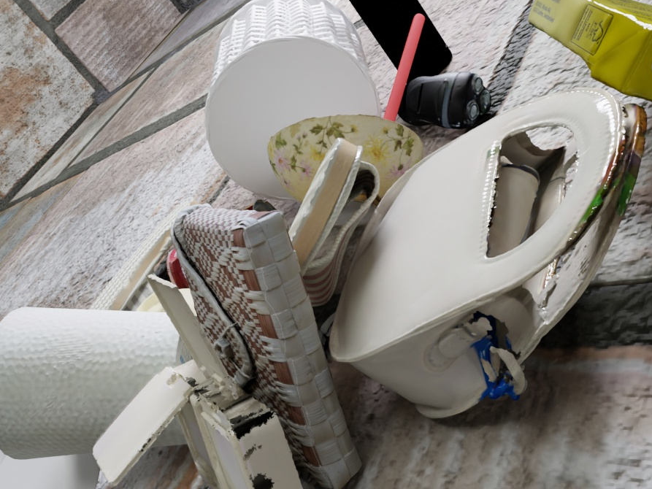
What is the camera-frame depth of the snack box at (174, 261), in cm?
71.3
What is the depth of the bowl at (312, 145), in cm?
61.1
